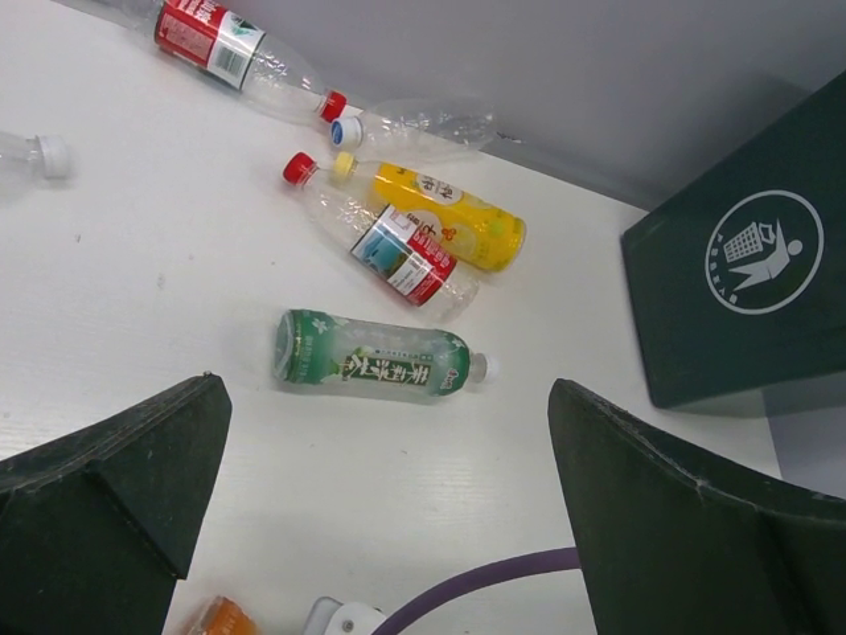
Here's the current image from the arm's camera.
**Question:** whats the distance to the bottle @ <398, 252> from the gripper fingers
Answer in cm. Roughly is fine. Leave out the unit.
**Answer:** 42

